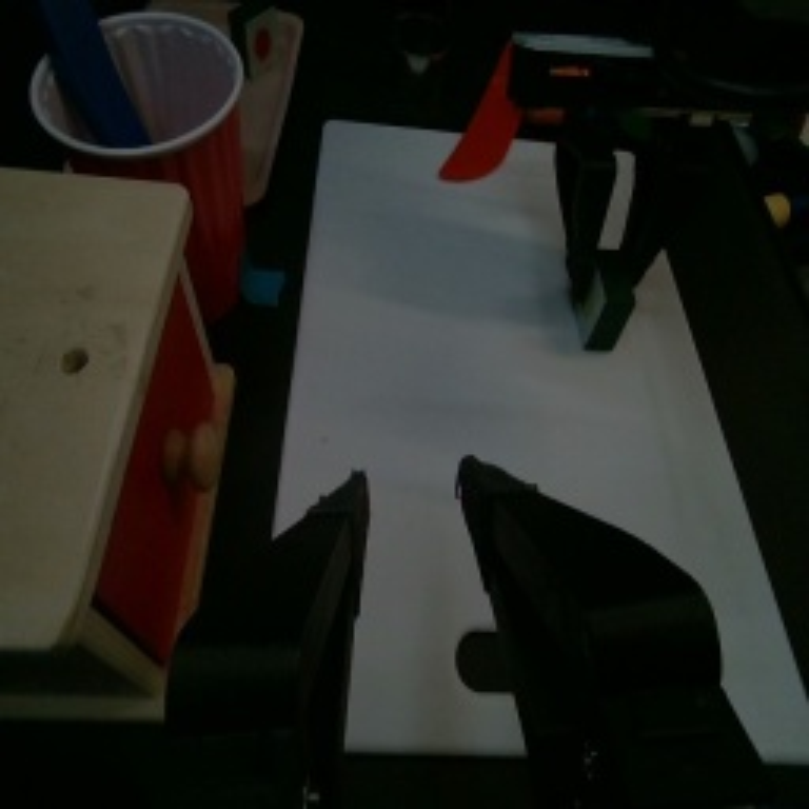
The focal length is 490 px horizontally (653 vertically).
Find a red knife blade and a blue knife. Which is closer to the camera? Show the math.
Red knife blade: at (491, 134), depth: about 42.4 cm
Blue knife: at (102, 71), depth: about 24.5 cm
Comparison: 24.5 < 42.4
Answer: blue knife
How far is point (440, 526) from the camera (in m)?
0.266
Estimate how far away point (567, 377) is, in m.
0.317
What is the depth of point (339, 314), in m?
0.325
